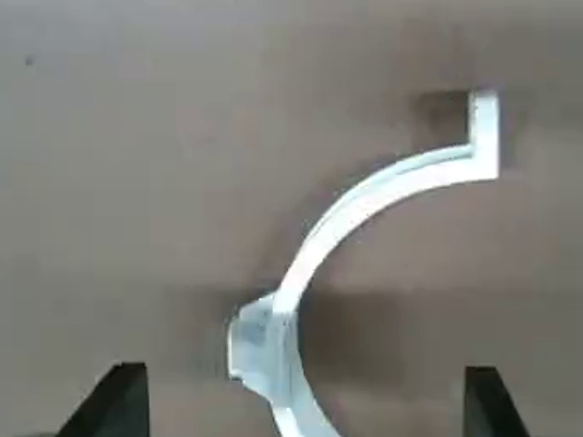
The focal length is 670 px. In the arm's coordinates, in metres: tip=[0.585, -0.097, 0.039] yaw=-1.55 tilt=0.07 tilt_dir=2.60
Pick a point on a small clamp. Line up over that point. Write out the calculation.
Small clamp: pixel (285, 353)
Where the gripper would land: (323, 318)
Gap right in the picture ~ -0.010 m
Gap up in the picture ~ -0.007 m
Picture right, in the arm's axes = (cos(yaw), sin(yaw)) = (cos(-1.55), sin(-1.55)) = (0.021, -1.000)
Picture up, in the arm's axes = (-sin(yaw), cos(yaw)) = (1.000, 0.021)
Move = gap right * picture right + gap up * picture up = -0.010 * (0.021, -1.000) + (-0.007) * (1.000, 0.021) = (-0.007, 0.010) m
New position = tip + move = (0.585, -0.097) + (-0.007, 0.010) = (0.578, -0.087) m
Distance to move = sqrt((-0.007)**2 + 0.010**2) = 0.012 m
Lined up before the move (within 0.02 m)? 0.012 < 0.02, so yes
